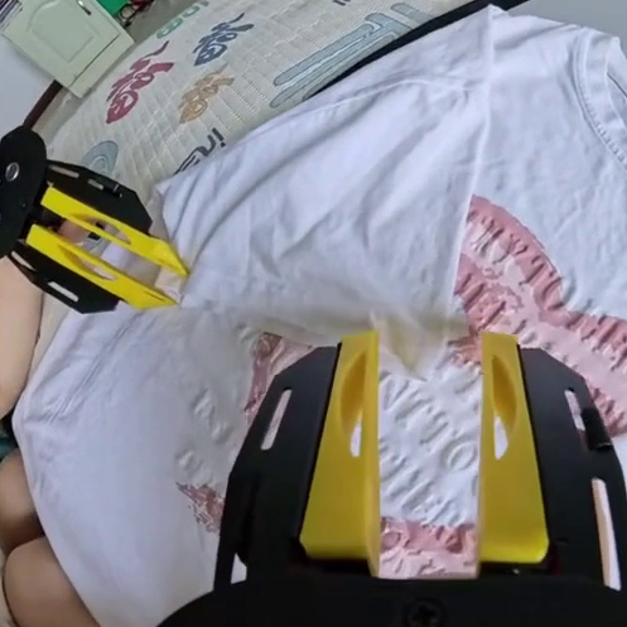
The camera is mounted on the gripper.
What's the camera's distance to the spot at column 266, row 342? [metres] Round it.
Looks like 0.25 m.

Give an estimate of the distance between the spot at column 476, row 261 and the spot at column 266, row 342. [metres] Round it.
It's about 0.15 m.

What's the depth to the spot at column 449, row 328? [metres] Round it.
Close to 0.19 m.

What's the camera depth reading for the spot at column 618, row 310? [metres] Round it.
Roughly 0.15 m.

